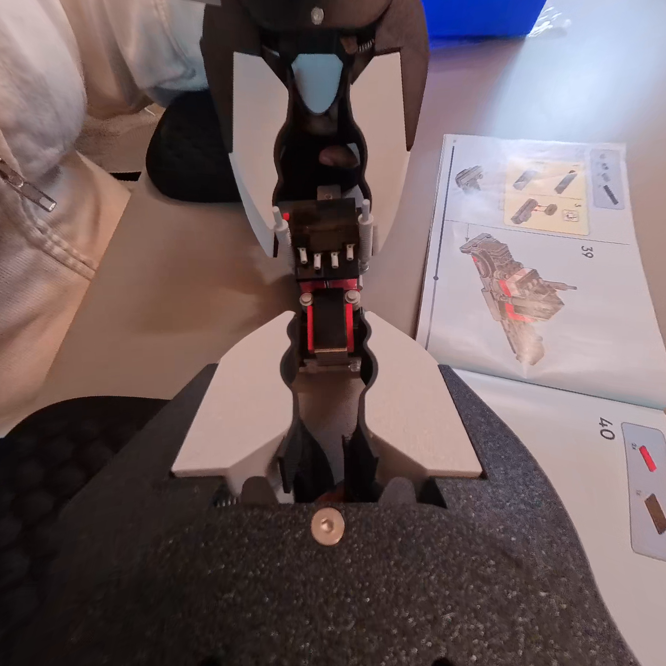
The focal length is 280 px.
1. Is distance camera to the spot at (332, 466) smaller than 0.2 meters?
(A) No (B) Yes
(B)
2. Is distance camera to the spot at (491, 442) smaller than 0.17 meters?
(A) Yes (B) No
(A)
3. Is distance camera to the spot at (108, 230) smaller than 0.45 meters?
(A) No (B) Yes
(B)
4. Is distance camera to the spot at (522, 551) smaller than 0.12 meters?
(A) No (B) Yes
(B)
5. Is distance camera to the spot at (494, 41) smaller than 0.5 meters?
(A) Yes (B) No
(A)
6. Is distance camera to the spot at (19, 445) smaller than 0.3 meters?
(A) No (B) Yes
(B)
